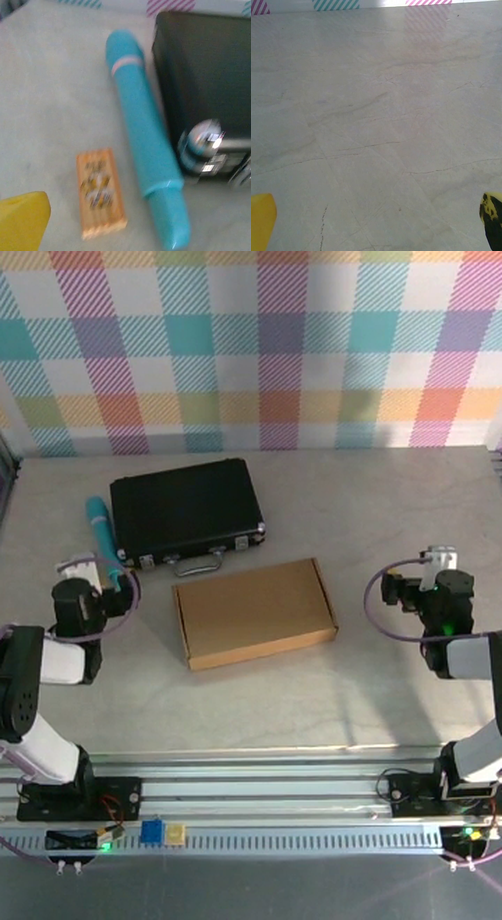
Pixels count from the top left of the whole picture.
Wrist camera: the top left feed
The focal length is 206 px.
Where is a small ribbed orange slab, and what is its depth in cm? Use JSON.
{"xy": [99, 192], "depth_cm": 14.4}
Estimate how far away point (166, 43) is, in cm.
20.5
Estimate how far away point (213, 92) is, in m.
0.150
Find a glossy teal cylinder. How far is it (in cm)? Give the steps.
Location: (144, 141)
Edges: (129, 144), (166, 134)
Size in the image = sqrt((166 - 129)**2 + (144 - 134)**2) = 38 px
Physical size ~ 3.1 cm
Distance = focal length * physical size / size in the image = 206 * 3.1 / 38 = 16.8 cm
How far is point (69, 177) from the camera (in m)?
0.163
